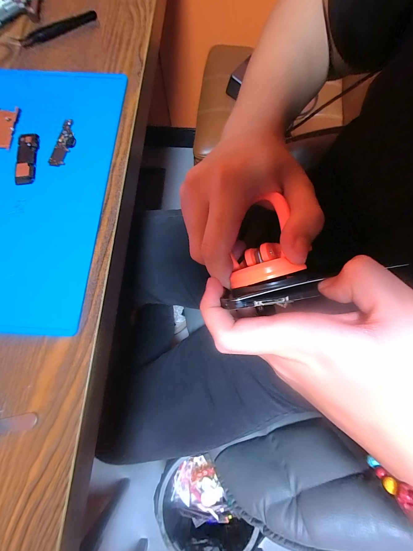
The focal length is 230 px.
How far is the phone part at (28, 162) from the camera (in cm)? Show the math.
Edges: (30, 133), (24, 184)
Actual size ≈ 5.8 cm
Apparent size = √((30 − 24)² + (184 − 133)²) = 51 px
Depth = focal length × actual size ÷ apparent size = 230 × 5.8 ÷ 51 = 26.2 cm
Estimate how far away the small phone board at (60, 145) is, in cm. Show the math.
Edges: (72, 119), (53, 166)
Actual size ≈ 5.8 cm
Apparent size = √((72 − 53)² + (166 − 119)²) = 51 px
Depth = focal length × actual size ÷ apparent size = 230 × 5.8 ÷ 51 = 26.2 cm
